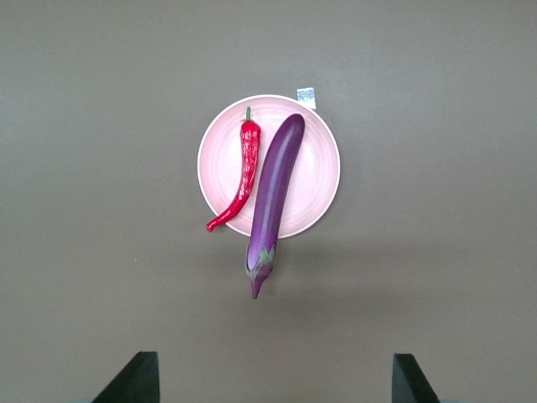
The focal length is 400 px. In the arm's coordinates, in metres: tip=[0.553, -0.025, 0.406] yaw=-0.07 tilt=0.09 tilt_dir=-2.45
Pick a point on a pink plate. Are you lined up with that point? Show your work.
Pink plate: at (320, 183)
Going straight down, the gripper lands at: (313, 215)
Error right in the picture ~ 0.009 m
Error up in the picture ~ 0.044 m
Picture right, in the arm's axes = (cos(yaw), sin(yaw)) = (cos(-0.07), sin(-0.07)) = (0.998, -0.070)
Picture up, in the arm's axes = (-sin(yaw), cos(yaw)) = (0.070, 0.998)
Move = error right * picture right + error up * picture up = 0.009 * (0.998, -0.070) + 0.044 * (0.070, 0.998) = (0.012, 0.043) m
Target = tip + move = (0.553, -0.025) + (0.012, 0.043) = (0.565, 0.018) m
Distance to move = sqrt(0.012**2 + 0.043**2) = 0.045 m
Lined up (within 0.02 m)? 0.045 >= 0.02, so no
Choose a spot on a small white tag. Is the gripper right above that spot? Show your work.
Small white tag: at (306, 94)
Going straight down, the gripper lands at: (313, 215)
Error right in the picture ~ -0.009 m
Error up in the picture ~ 0.167 m
Picture right, in the arm's axes = (cos(yaw), sin(yaw)) = (cos(-0.07), sin(-0.07)) = (0.998, -0.070)
Picture up, in the arm's axes = (-sin(yaw), cos(yaw)) = (0.070, 0.998)
Move = error right * picture right + error up * picture up = -0.009 * (0.998, -0.070) + 0.167 * (0.070, 0.998) = (0.003, 0.167) m
Target = tip + move = (0.553, -0.025) + (0.003, 0.167) = (0.556, 0.142) m
Distance to move = sqrt(0.003**2 + 0.167**2) = 0.167 m
Lined up (within 0.02 m)? 0.167 >= 0.02, so no
